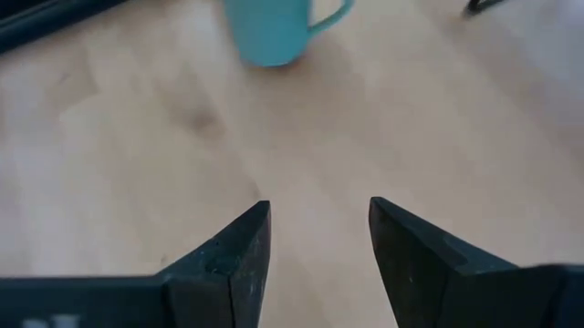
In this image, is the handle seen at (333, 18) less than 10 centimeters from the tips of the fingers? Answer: Nope.
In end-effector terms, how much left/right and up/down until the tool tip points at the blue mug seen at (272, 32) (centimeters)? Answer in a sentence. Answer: In the wrist camera view, aligning the jaws with the blue mug seen at (272, 32) takes a move of 2.6 centimeters left and 7.2 centimeters up.
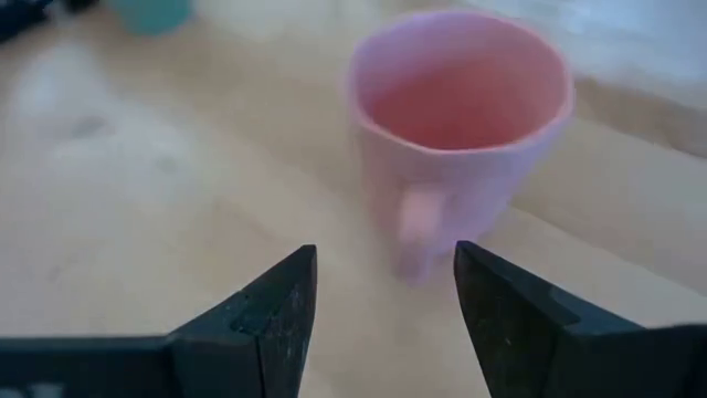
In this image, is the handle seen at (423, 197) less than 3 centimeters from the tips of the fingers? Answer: Nope.
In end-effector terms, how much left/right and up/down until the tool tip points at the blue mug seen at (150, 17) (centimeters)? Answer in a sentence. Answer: In the wrist camera view, aligning the jaws with the blue mug seen at (150, 17) takes a move of 21.0 centimeters left and 10.0 centimeters up.
